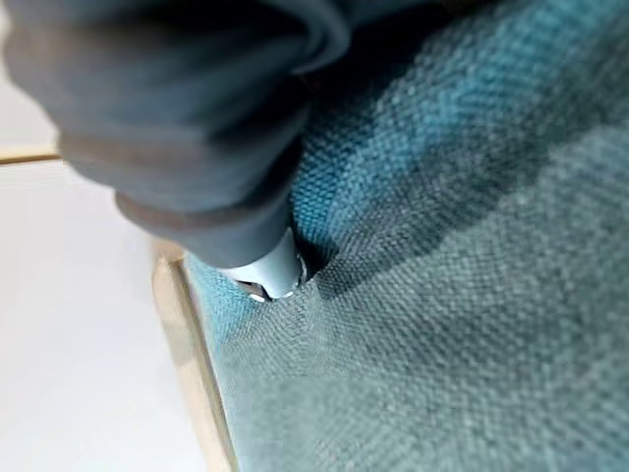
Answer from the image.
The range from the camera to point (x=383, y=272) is 9.4 cm.
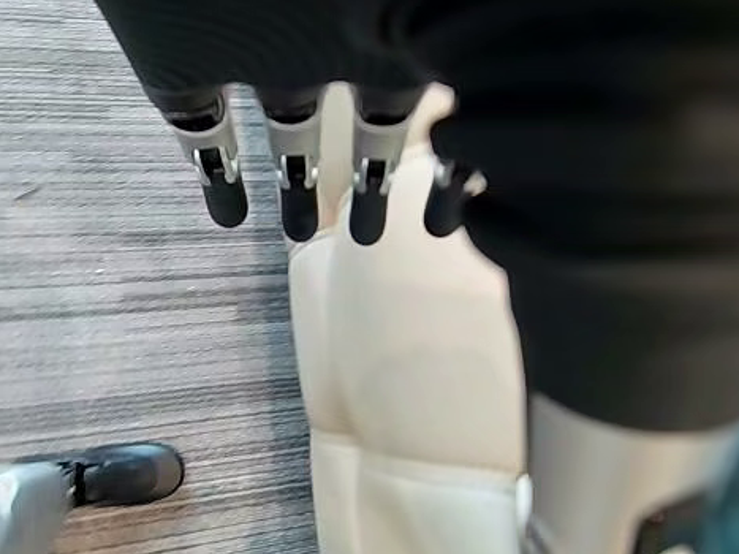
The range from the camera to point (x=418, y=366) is 29.9 cm.
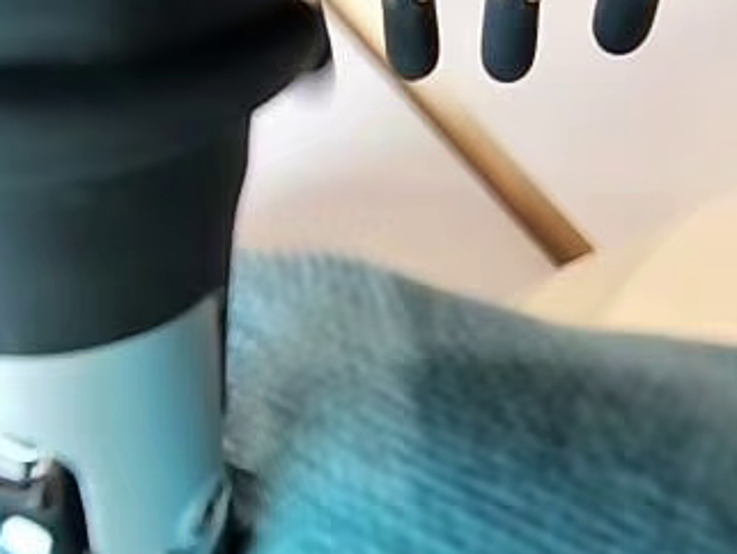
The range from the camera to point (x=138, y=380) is 7.0 cm.
